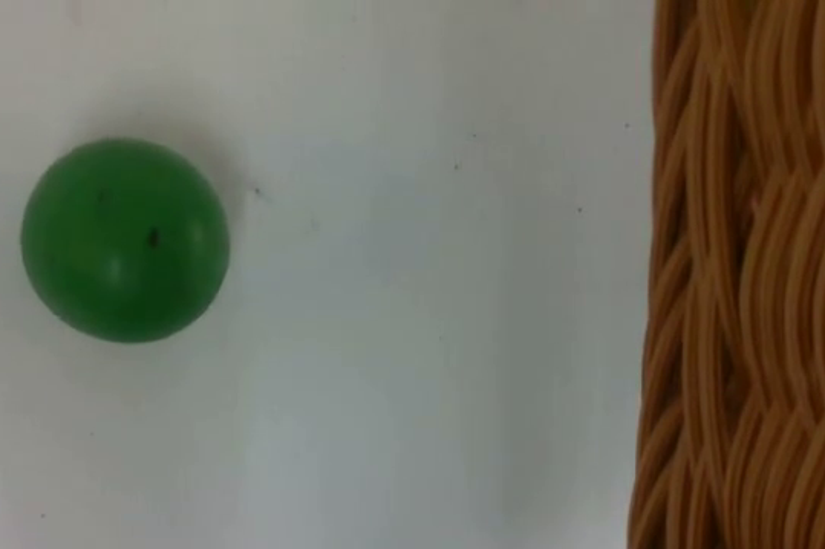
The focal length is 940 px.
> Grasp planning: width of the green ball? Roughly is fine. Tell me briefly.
Maybe 0.04 m.
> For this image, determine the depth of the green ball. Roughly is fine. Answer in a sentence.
The camera is 0.19 m from the green ball.
